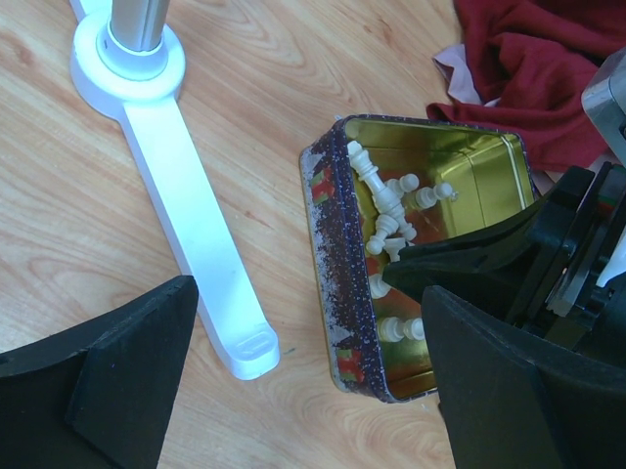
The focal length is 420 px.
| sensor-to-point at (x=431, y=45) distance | 0.387 m. |
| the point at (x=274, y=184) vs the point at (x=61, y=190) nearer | The point at (x=61, y=190). |
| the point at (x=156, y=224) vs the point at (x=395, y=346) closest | The point at (x=156, y=224). |
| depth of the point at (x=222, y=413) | 0.236 m. |
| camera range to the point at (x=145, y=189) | 0.241 m. |
